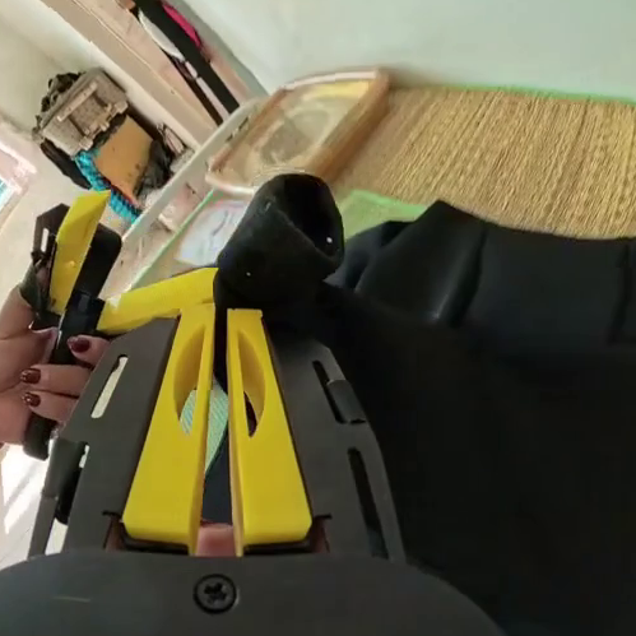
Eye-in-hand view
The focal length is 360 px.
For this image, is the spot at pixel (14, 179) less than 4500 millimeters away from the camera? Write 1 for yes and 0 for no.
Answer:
1
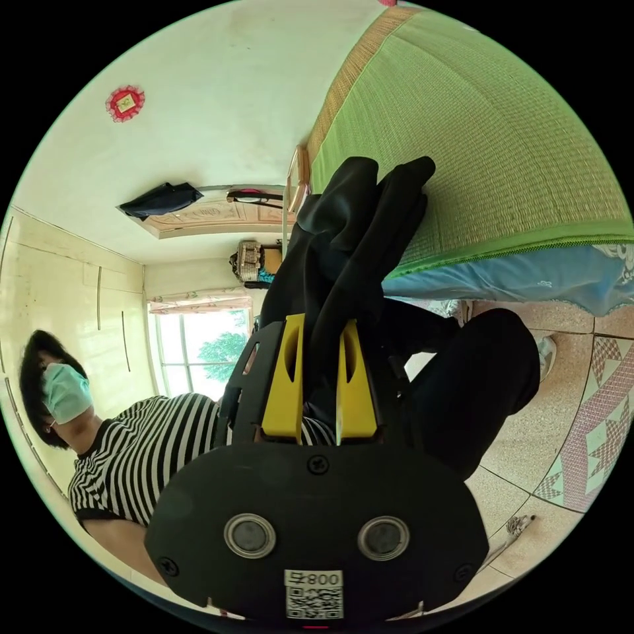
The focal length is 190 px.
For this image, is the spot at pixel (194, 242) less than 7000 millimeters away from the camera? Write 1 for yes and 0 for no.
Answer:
1
